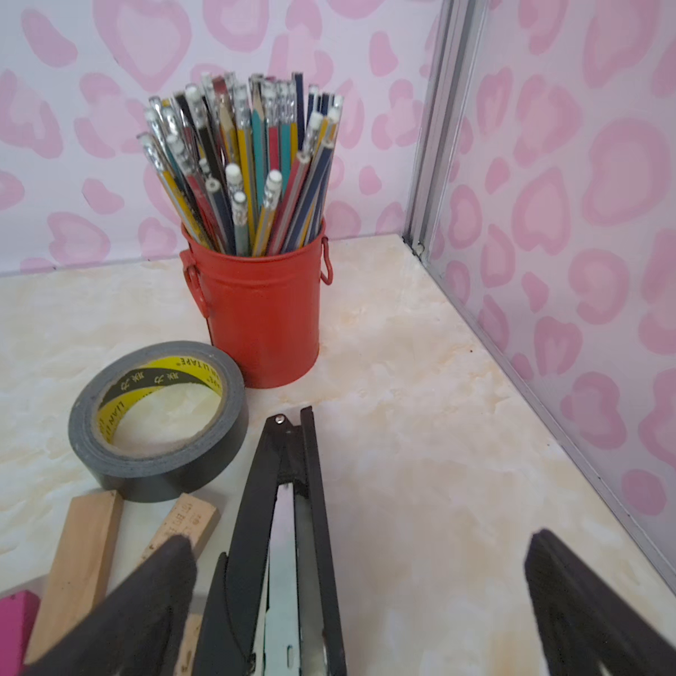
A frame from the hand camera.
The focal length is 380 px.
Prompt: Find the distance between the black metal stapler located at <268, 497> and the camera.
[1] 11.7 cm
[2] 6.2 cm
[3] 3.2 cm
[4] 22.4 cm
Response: 4

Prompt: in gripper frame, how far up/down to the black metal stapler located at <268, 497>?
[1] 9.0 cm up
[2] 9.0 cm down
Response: 2

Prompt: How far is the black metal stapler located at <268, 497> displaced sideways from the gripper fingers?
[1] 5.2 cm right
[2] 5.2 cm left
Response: 2

